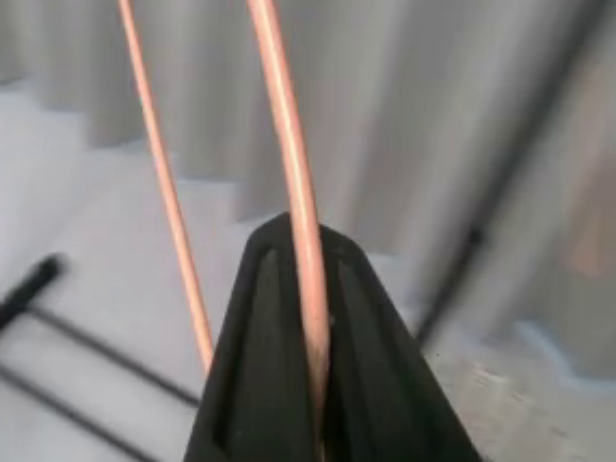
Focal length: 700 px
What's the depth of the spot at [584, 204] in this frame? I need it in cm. 119.9 centimeters
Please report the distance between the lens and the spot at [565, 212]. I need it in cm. 121.5 centimeters
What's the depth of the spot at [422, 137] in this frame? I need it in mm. 1340 millimeters
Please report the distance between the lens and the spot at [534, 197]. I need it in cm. 126.5 centimeters
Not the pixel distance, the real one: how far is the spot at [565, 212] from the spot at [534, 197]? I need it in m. 0.067 meters
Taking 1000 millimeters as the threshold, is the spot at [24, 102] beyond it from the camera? yes
